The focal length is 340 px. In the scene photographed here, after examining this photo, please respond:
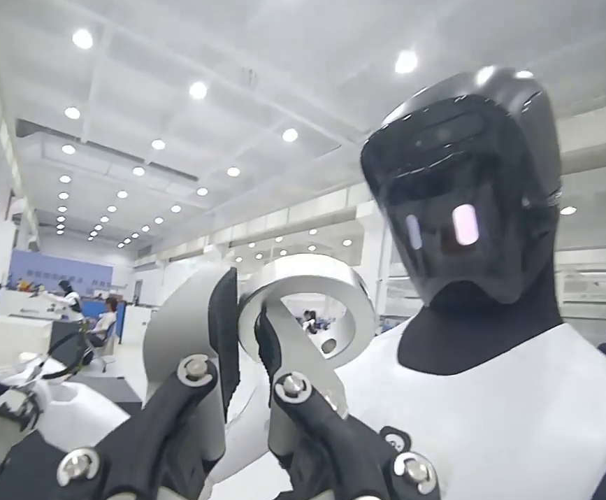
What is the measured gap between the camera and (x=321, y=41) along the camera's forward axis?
441.3cm

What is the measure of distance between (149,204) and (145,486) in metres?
8.892

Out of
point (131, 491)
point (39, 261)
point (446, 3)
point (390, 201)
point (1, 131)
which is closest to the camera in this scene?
point (131, 491)

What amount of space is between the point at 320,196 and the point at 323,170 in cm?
86.4

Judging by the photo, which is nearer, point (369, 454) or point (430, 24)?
point (369, 454)

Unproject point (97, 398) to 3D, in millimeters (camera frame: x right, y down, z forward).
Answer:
(-342, 245, 483)

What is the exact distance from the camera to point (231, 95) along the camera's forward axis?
5.375 m

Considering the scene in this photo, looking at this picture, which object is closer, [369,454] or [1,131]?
[369,454]

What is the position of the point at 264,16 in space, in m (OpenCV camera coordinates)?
(-0.450, -2.677, 4.123)

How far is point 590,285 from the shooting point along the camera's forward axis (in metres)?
6.252

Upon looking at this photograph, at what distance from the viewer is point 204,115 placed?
578.4cm

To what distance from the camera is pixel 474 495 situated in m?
0.230

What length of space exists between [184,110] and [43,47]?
216.1cm

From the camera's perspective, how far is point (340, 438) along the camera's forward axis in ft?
0.242

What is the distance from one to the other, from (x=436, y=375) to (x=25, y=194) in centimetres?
904.5

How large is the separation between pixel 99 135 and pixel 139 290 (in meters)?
3.337

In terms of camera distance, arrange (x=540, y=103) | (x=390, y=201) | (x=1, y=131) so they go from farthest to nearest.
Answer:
(x=1, y=131)
(x=390, y=201)
(x=540, y=103)

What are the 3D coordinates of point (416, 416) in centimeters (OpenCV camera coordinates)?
(9.9, 14.3, 28.7)

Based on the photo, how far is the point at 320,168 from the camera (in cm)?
694.5

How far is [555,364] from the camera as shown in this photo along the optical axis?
0.296m

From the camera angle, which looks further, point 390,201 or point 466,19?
point 466,19

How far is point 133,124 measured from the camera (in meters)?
5.970

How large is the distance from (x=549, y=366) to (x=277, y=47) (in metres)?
4.973
